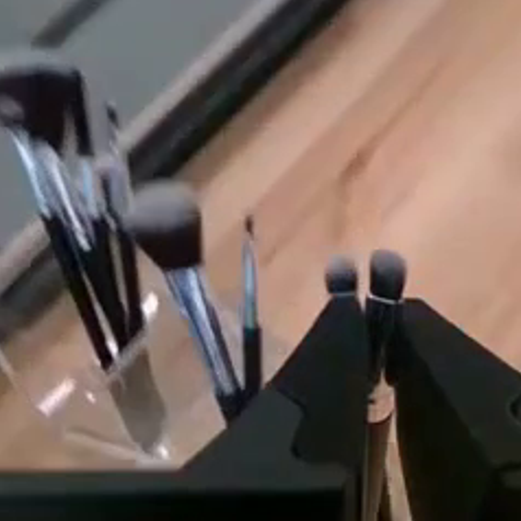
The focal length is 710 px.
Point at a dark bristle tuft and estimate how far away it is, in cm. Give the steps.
Pixel: (163, 220)
Edge pixels: (160, 182), (164, 267)
Size in pixels = √((164 − 160)² + (267 − 182)²) = 85 px
Actual size ≈ 2.7 cm
Distance from the camera = focal length × actual size ÷ size in pixels = 710 × 2.7 ÷ 85 = 22.6 cm
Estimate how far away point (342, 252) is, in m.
0.319
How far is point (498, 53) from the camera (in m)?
0.350
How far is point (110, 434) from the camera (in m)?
0.302
